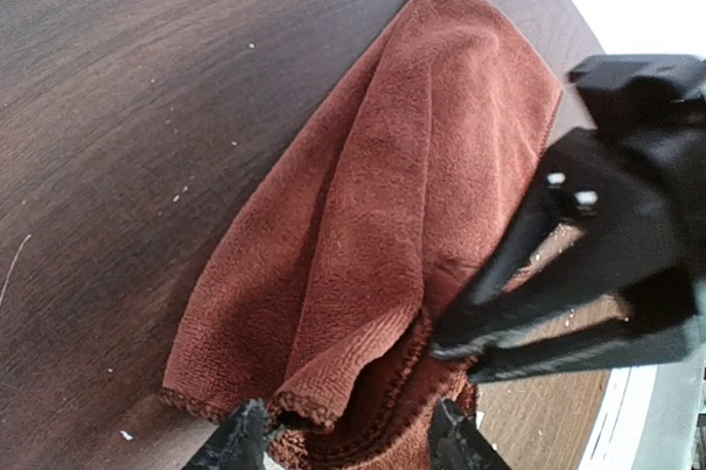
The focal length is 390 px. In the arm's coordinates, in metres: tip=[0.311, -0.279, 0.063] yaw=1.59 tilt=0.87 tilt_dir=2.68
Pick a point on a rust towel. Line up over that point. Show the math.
Rust towel: at (393, 194)
Where the gripper would land: (342, 418)
Error right in the picture ~ 0.040 m
Error up in the picture ~ 0.081 m
Picture right, in the arm's axes = (cos(yaw), sin(yaw)) = (cos(1.59), sin(1.59)) = (-0.019, 1.000)
Picture up, in the arm's axes = (-sin(yaw), cos(yaw)) = (-1.000, -0.019)
Move = error right * picture right + error up * picture up = 0.040 * (-0.019, 1.000) + 0.081 * (-1.000, -0.019) = (-0.082, 0.038) m
Target = tip + move = (0.311, -0.279) + (-0.082, 0.038) = (0.229, -0.241) m
Length of the move = sqrt((-0.082)**2 + 0.038**2) = 0.090 m
Already lined up (within 0.02 m)? 0.090 >= 0.02, so no
